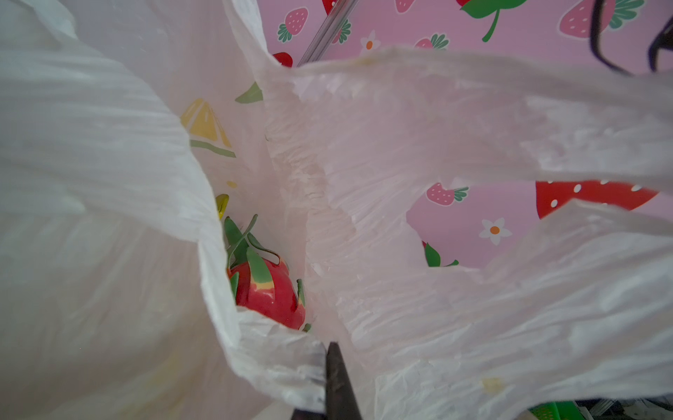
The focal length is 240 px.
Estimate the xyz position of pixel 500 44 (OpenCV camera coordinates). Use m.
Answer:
(0.359, -0.339, 0.485)

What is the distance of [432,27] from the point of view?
549 mm

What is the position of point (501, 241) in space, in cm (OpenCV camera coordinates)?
(41.6, 4.7, 55.9)

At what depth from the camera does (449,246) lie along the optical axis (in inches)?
24.85

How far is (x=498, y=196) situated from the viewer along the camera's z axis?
1.783 feet

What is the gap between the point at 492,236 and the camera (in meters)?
0.568

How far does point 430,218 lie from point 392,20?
0.485m

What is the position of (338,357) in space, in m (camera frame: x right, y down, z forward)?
(0.004, 0.039, 0.072)

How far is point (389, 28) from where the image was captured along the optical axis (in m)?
0.603

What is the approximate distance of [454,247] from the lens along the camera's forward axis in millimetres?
623

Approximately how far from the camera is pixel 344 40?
0.677m

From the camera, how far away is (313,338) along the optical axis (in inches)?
3.07

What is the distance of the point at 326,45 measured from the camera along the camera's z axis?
70.2 cm
